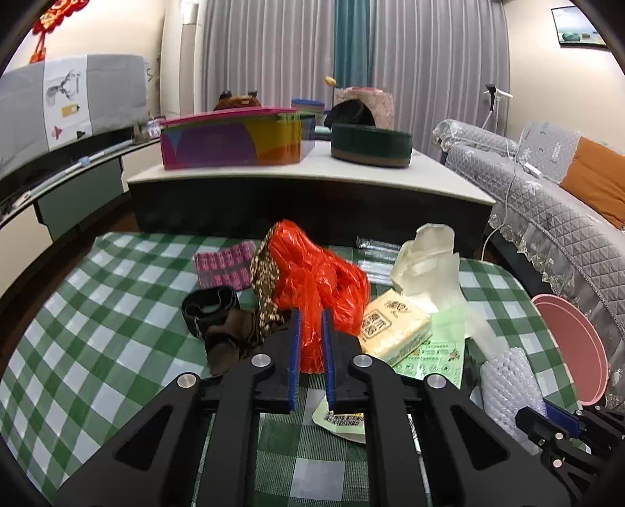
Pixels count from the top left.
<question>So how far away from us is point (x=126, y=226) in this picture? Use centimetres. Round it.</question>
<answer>roughly 103 centimetres</answer>
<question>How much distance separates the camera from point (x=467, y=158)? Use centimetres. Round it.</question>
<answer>roughly 109 centimetres</answer>
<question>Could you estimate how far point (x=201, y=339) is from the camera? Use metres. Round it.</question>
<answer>roughly 0.19 metres</answer>
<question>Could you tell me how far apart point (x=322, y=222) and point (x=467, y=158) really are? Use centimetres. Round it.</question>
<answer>roughly 128 centimetres</answer>
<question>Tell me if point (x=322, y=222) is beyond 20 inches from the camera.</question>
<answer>no</answer>
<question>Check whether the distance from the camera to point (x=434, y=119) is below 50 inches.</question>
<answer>no</answer>
